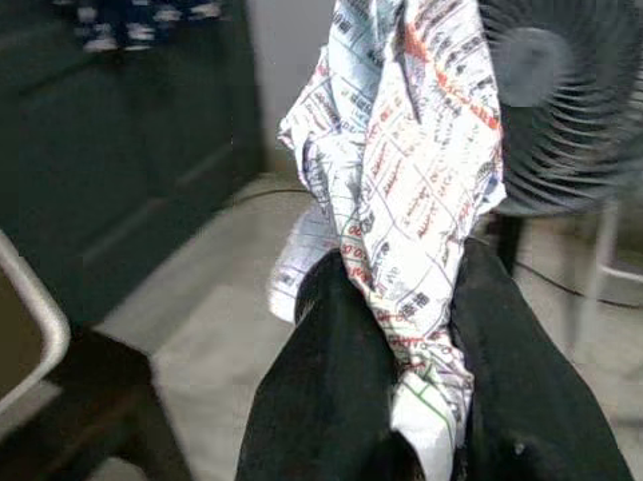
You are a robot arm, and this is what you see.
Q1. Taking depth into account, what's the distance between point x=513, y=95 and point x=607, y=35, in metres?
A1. Straight line: 0.078 metres.

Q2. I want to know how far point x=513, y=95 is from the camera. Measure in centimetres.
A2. Point x=513, y=95 sits about 41.8 centimetres away.

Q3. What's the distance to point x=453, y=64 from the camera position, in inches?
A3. Roughly 3.3 inches.

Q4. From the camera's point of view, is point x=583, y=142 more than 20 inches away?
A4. No

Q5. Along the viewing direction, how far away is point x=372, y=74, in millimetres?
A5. Close to 85 millimetres.

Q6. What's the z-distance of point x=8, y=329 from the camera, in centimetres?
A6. 39.9 centimetres.

